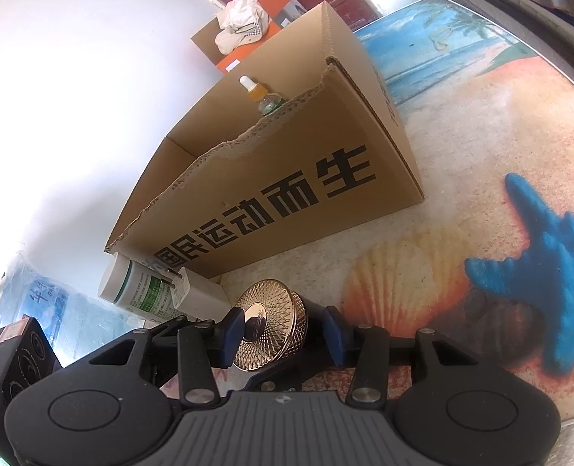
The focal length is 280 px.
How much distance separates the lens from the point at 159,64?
43.94 inches

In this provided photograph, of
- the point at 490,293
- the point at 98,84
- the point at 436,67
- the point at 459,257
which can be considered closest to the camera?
the point at 490,293

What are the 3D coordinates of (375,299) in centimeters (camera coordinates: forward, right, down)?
(16.8, 5.5, 4.1)

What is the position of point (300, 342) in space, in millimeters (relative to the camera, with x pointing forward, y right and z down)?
(127, 6, 51)

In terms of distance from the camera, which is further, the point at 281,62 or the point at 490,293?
the point at 281,62

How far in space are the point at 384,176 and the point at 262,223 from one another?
0.095 m

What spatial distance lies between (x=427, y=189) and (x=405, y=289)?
0.240ft

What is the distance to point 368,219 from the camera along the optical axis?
200 mm

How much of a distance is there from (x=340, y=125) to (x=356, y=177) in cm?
3.8

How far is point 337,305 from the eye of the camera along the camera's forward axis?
0.604 ft

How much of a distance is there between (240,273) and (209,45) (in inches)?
55.75

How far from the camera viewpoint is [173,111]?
114.3cm

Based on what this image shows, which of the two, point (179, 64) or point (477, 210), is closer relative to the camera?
point (477, 210)

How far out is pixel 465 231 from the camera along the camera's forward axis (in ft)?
0.483

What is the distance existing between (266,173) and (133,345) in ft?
0.396

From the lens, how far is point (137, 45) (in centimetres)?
103.0

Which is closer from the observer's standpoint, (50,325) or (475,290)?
(475,290)

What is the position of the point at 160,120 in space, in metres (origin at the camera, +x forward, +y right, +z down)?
(1.083, -0.545, -0.491)

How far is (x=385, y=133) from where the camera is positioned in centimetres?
14.1

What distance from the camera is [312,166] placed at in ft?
0.522

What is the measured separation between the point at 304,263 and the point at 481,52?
0.286 meters

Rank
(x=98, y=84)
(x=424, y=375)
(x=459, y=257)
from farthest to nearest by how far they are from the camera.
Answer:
(x=98, y=84) > (x=459, y=257) > (x=424, y=375)

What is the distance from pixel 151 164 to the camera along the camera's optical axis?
37.4 cm
